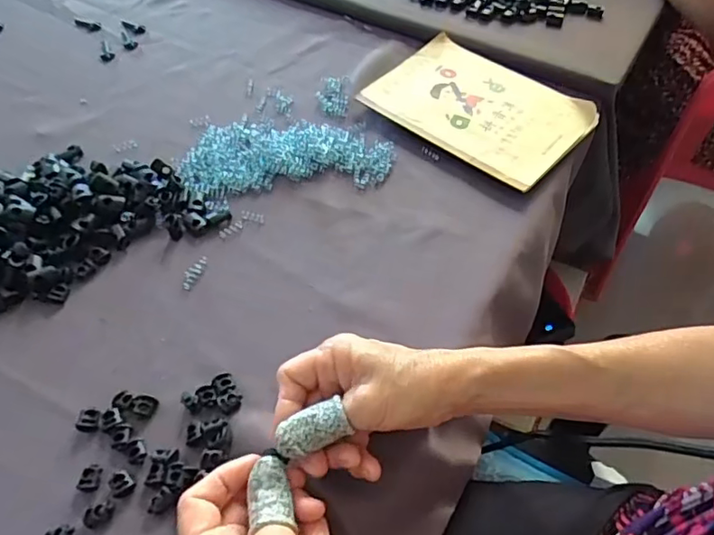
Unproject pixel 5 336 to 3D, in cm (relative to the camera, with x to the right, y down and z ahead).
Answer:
(-25.1, 4.9, 46.5)

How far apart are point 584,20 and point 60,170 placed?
1.899 feet

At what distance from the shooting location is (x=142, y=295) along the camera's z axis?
1.562 ft

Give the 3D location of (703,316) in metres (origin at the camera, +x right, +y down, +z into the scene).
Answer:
(1.006, 0.143, 1.511)

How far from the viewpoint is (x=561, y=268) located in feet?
2.908

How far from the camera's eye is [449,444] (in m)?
0.413

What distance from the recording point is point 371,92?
59.1 centimetres

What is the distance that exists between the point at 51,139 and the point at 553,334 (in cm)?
64.8

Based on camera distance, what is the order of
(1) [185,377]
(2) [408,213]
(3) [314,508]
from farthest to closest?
1. (2) [408,213]
2. (1) [185,377]
3. (3) [314,508]

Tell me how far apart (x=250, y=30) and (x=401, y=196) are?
0.339m

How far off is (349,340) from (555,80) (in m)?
0.408

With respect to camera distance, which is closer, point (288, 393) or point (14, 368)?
point (288, 393)

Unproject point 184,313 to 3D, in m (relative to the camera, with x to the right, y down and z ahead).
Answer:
(-0.126, 0.034, 0.459)

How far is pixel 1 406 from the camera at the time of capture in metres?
0.428

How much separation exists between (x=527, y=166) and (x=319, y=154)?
0.197 m

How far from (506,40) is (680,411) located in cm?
45.7

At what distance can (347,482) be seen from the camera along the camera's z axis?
356 mm

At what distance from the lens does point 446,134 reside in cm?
54.5

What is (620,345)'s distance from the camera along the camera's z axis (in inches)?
13.54

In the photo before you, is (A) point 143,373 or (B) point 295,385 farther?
(A) point 143,373

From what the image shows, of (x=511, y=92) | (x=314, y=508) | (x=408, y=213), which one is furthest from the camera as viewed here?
(x=511, y=92)

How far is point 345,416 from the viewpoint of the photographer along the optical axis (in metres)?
0.332

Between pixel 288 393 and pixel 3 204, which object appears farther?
pixel 3 204
